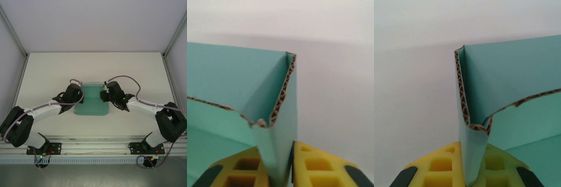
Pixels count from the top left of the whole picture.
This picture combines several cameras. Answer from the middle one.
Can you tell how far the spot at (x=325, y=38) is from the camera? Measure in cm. 20.2 cm
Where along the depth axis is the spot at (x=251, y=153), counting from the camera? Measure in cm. 7.6 cm
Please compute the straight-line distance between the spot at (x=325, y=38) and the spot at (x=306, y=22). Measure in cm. 4.0 cm
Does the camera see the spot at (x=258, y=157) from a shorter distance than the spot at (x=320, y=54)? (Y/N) Y
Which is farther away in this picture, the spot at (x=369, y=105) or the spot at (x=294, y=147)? The spot at (x=369, y=105)
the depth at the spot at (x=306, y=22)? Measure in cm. 21.9 cm
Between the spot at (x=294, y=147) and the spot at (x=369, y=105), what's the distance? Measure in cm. 12.0 cm
